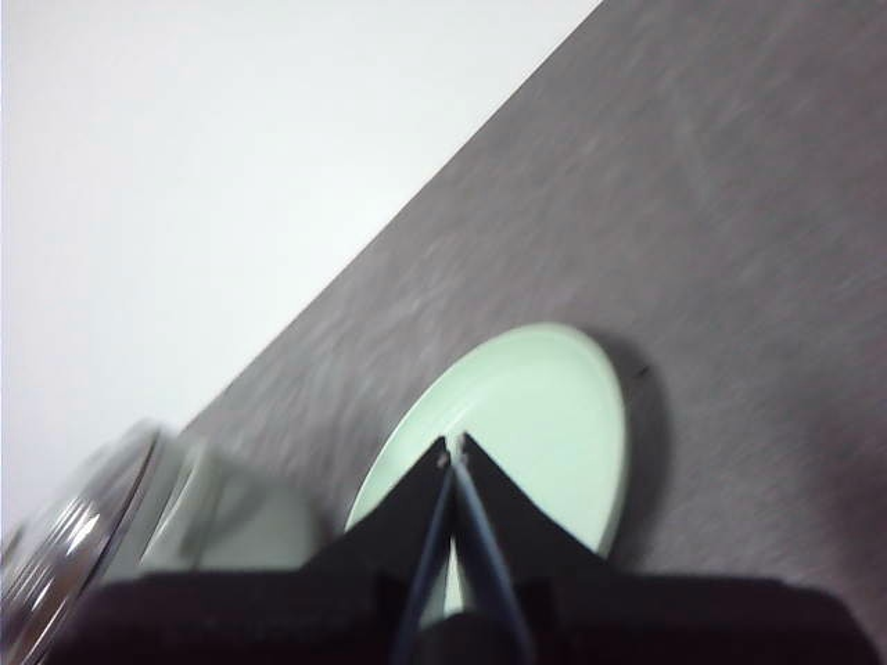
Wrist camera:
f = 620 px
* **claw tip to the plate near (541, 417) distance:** 0.20 m.
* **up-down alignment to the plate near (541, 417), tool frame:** 0.09 m down.
